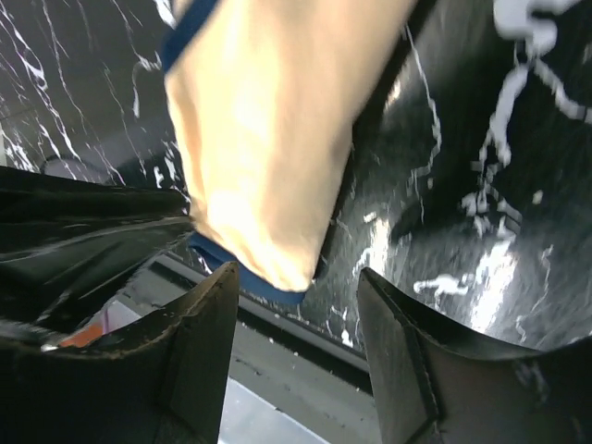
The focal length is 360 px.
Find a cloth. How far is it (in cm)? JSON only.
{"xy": [270, 80], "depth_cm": 11.1}
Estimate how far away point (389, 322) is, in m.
0.095
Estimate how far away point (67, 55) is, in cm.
20.6
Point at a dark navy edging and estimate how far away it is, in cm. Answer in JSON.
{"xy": [178, 39], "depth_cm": 12.3}
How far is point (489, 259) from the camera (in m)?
0.128
